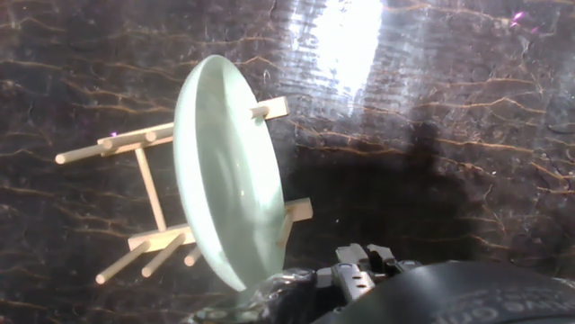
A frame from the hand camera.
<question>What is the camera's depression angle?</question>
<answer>78 deg.</answer>
